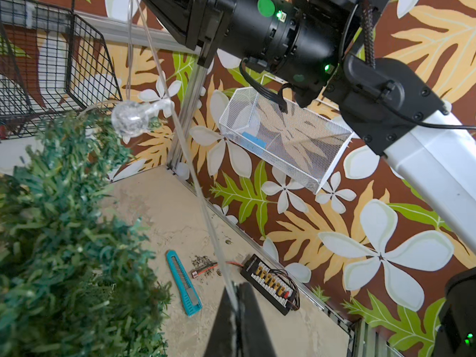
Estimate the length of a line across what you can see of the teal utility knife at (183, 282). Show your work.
Real span ≈ 13.9 cm
Opposite edges: (172, 250), (195, 313)
Span in the image = sqrt((195 - 172)^2 + (313 - 250)^2) = 67 px
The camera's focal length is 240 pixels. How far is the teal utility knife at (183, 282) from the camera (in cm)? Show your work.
Distance from the camera = focal length * real span / span in the image = 240 * 13.9 / 67 = 49.8 cm
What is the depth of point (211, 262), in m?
0.60
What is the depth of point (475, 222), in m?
0.19
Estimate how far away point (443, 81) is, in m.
0.44
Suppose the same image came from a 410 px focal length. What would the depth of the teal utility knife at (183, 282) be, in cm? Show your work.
Distance from the camera = focal length * real span / span in the image = 410 * 13.9 / 67 = 85.1 cm
